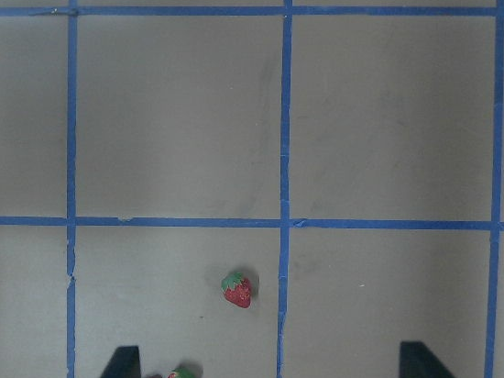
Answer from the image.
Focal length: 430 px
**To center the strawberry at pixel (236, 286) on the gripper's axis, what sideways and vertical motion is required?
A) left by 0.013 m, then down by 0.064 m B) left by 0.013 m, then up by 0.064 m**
A) left by 0.013 m, then down by 0.064 m

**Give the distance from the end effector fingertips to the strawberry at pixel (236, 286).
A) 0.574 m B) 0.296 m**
B) 0.296 m

